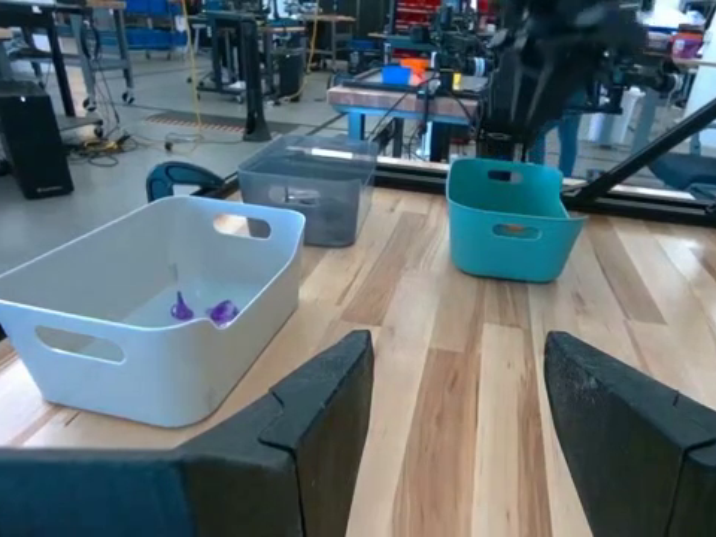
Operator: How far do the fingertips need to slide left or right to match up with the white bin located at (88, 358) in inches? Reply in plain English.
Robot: Lining my fingers up with the white bin located at (88, 358) takes a sideways move of 8.1 in left.
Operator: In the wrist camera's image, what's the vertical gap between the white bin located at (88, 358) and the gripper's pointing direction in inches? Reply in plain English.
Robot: The up/down offset of the white bin located at (88, 358) from the tool axis, in the gripper's own frame, is 3.5 in down.
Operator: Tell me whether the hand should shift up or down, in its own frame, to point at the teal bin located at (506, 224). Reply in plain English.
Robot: In gripper coordinates, pointing straight at the teal bin located at (506, 224) requires the gripper to move down.
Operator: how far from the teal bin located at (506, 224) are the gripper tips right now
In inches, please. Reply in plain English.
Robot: Measured at the fingertips, my distance to the teal bin located at (506, 224) is 15.4 in.
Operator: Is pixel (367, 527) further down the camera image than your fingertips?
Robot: Yes.
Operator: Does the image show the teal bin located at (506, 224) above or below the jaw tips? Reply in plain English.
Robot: The teal bin located at (506, 224) appears above the jaw tips in the image.
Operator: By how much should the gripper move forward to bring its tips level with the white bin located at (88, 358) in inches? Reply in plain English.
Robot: The forward distance from the fingertips along the tool axis to the white bin located at (88, 358) is 5.9 in.
